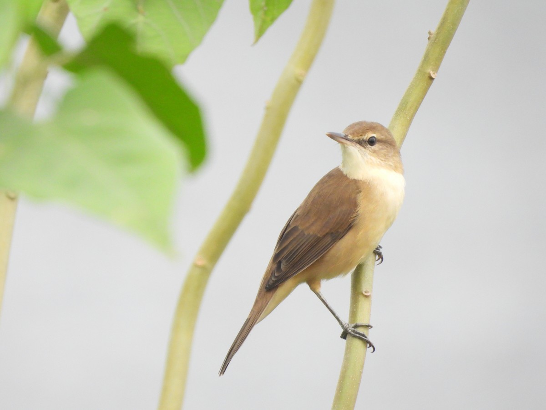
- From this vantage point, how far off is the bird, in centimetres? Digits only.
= 50.3
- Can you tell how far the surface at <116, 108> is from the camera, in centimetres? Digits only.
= 21.3
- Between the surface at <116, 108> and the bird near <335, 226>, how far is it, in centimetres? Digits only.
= 30.1
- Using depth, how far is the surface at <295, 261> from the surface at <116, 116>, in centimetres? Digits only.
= 28.8
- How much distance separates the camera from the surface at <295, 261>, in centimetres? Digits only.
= 49.1
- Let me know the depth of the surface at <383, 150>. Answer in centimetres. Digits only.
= 51.6
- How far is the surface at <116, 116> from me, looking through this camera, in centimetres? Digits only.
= 21.2
